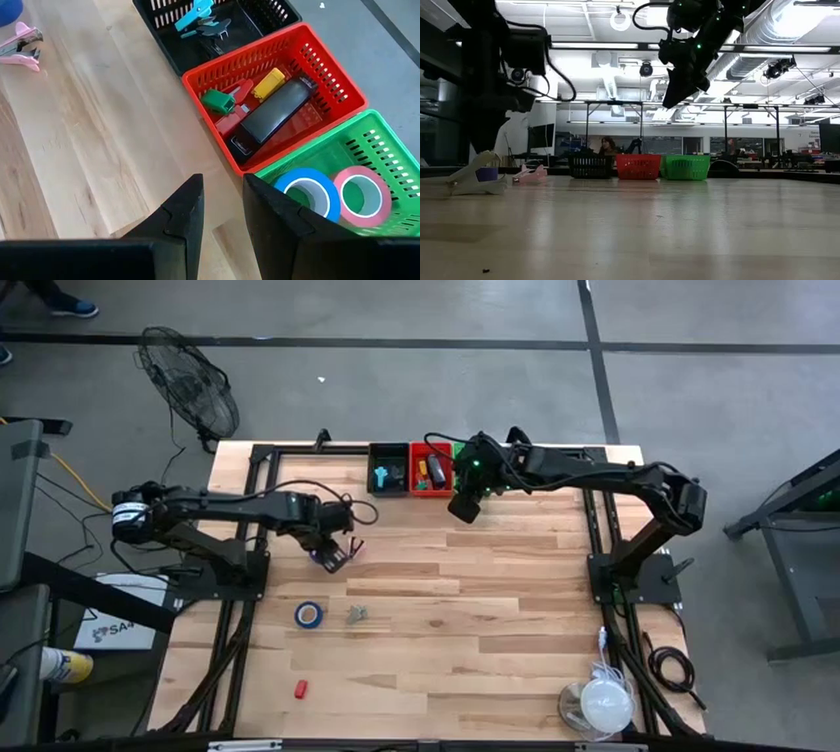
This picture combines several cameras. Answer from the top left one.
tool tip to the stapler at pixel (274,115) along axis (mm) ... 132
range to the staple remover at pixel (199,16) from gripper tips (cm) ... 24.0
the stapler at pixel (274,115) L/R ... right
